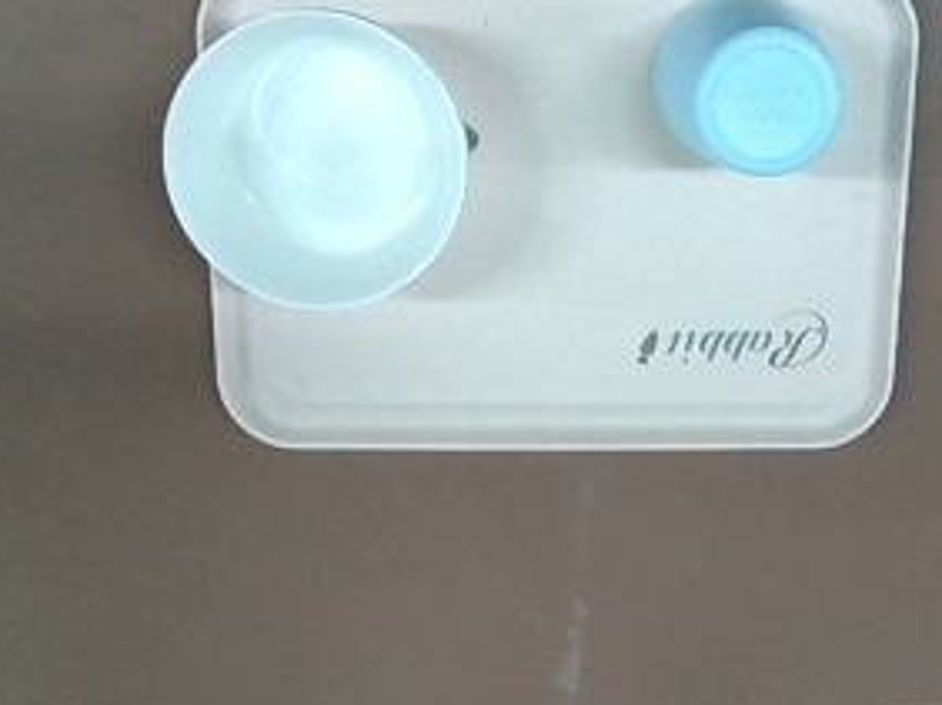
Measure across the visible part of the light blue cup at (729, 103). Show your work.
Actual size ≈ 6.0 cm
Endpoints: (687, 146), (803, 30)
Apparent size = √((803 - 687)² + (146 - 30)²) = 164 px
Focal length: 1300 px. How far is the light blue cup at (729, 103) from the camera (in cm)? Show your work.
Distance = focal length × actual size / apparent size = 1300 × 6.0 / 164 = 47.6 cm
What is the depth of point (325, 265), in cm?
54.8
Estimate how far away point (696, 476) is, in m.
0.611
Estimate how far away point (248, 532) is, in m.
0.612
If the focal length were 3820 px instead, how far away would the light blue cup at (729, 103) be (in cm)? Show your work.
Distance = focal length × actual size / apparent size = 3820 × 6.0 / 164 = 139.8 cm
